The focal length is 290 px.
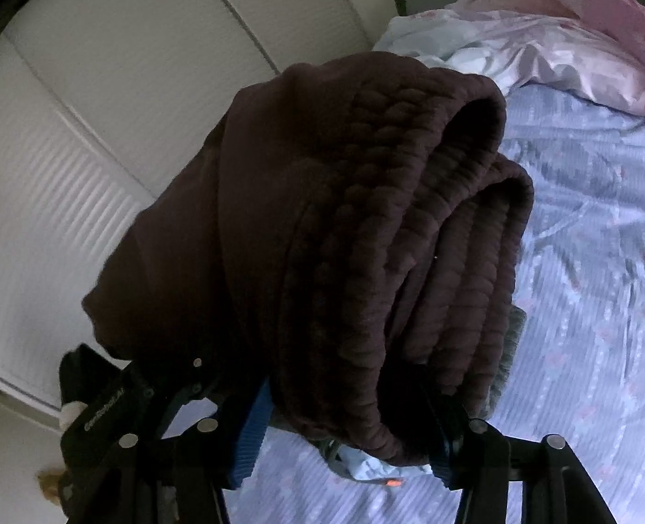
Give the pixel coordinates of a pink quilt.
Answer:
(616, 43)

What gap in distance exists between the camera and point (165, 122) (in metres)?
0.908

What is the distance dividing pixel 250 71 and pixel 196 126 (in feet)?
1.282

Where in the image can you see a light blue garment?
(365, 468)

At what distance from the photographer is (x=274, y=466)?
0.296 meters

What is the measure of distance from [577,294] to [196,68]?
4.543 feet

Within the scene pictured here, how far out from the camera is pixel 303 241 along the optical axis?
0.279ft

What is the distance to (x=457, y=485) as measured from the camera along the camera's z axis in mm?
54

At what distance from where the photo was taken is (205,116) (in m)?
1.030

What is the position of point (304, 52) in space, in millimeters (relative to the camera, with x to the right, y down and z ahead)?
(-120, -1174, 1280)

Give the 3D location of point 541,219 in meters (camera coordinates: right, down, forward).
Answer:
(0.280, -0.063, 0.287)

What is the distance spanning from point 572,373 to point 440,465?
0.806ft

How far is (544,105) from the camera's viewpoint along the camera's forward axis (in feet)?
1.137

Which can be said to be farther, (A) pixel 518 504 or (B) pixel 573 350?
(B) pixel 573 350

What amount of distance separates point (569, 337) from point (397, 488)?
0.236 metres

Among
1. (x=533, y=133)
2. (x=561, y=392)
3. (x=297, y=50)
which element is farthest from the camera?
(x=297, y=50)

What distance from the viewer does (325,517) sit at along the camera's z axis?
0.745ft

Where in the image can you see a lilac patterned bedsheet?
(593, 345)

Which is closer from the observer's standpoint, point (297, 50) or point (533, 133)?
point (533, 133)

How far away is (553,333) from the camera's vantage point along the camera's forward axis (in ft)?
0.707
